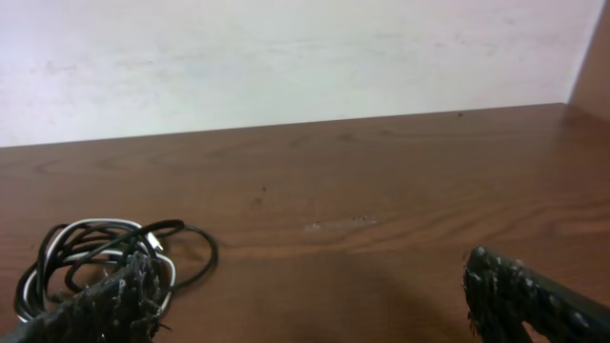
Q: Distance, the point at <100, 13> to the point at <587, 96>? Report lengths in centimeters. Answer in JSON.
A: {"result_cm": 87.1}
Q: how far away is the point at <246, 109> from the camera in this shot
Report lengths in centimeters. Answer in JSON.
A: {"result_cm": 58.8}
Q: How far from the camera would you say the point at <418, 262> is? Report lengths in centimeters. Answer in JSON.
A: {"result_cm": 30.2}
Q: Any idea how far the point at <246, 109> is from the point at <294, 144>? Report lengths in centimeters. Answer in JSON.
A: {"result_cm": 12.8}
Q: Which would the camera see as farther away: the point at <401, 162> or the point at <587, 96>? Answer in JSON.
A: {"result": "point at <587, 96>"}
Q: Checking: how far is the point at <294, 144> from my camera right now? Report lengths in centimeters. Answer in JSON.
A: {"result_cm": 53.5}
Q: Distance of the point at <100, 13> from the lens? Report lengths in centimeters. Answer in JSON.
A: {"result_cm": 49.7}
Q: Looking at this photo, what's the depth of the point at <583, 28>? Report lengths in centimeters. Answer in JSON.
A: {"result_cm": 54.2}
